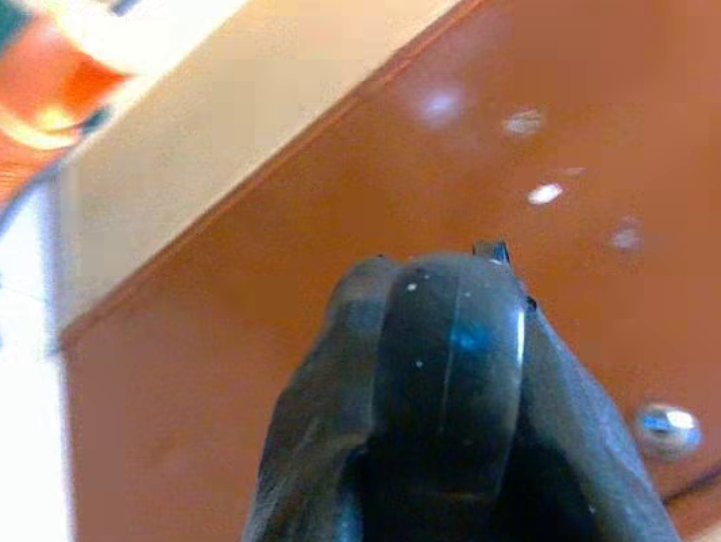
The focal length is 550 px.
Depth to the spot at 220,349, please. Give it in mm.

905 millimetres

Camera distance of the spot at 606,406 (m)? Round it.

0.07 metres

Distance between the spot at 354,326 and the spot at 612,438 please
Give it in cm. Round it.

3 centimetres

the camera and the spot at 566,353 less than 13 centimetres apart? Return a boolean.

True

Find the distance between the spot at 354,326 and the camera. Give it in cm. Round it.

7 centimetres

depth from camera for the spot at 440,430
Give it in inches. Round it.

2 inches

